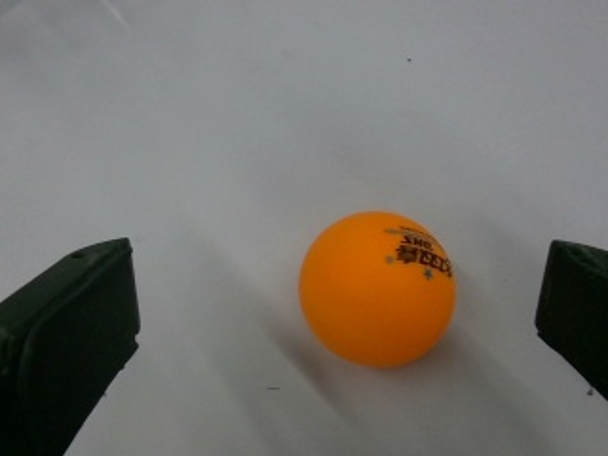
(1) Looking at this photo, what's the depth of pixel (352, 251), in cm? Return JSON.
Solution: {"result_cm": 9.6}
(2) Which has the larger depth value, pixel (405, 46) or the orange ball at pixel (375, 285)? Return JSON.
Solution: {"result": "pixel (405, 46)"}
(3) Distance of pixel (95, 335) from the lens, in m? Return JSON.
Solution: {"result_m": 0.071}
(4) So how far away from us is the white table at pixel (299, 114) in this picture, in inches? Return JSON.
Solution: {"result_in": 6.1}
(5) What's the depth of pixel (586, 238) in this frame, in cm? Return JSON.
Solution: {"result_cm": 13.0}
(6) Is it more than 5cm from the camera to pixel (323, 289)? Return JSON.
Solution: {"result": true}
